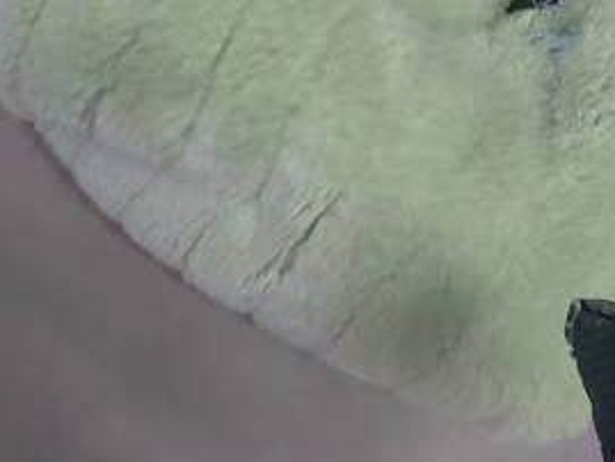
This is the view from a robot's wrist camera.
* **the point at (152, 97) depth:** 135 mm
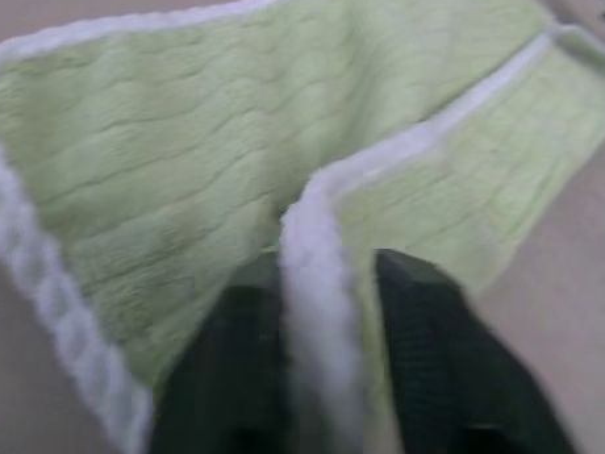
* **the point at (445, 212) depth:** 146 mm
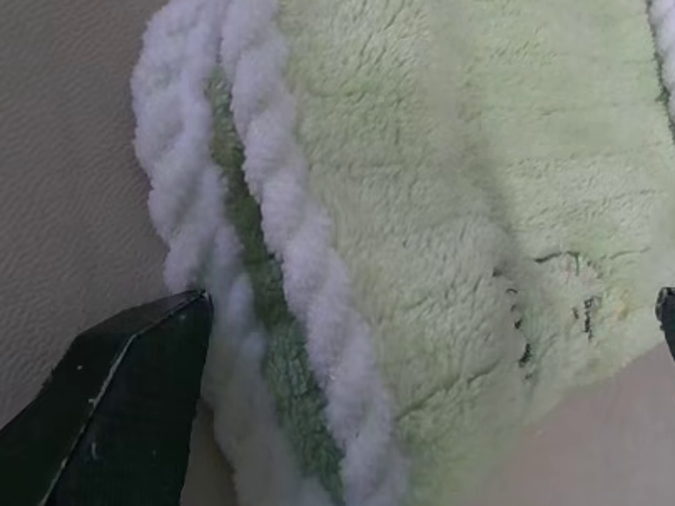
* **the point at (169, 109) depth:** 93 mm
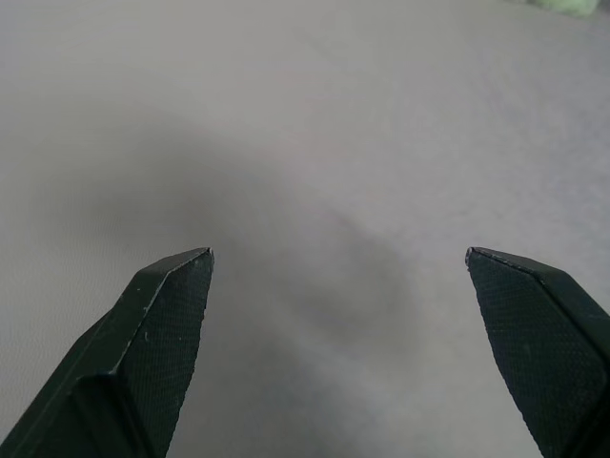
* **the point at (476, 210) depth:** 172 mm
